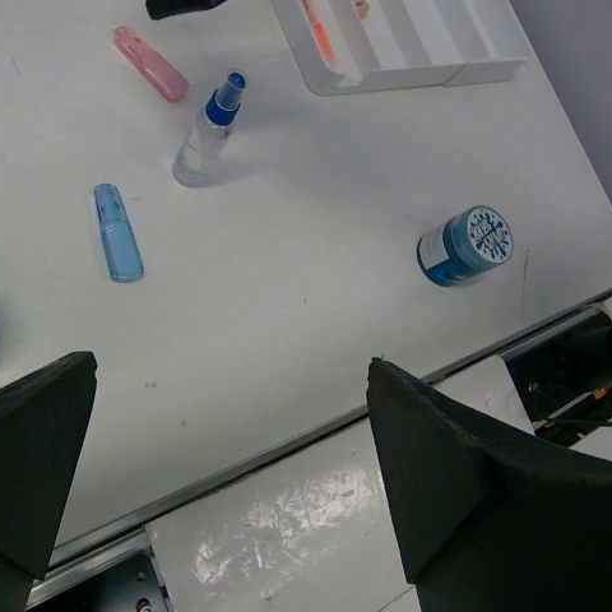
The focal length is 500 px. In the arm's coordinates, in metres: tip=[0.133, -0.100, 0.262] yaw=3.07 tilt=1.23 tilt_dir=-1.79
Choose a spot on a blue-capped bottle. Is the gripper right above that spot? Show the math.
Blue-capped bottle: at (207, 137)
Spot straight below the gripper: (108, 431)
Error right in the image ≈ 0.043 m
Error up in the image ≈ 0.218 m
Image right, in the arm's axes = (cos(yaw), sin(yaw)) = (cos(3.07), sin(3.07)) = (-0.997, 0.072)
Image up, in the arm's axes = (-sin(yaw), cos(yaw)) = (-0.072, -0.997)
Move = error right · image right + error up · image up = 0.043 · (-0.997, 0.072) + 0.218 · (-0.072, -0.997) = (-0.059, -0.214) m
Target = tip + move = (0.133, -0.100) + (-0.059, -0.214) = (0.074, -0.314) m
Distance to move = √((-0.059)² + (-0.214)²) = 0.222 m
Lined up (within 0.02 m)? 0.222 ≥ 0.02, so no
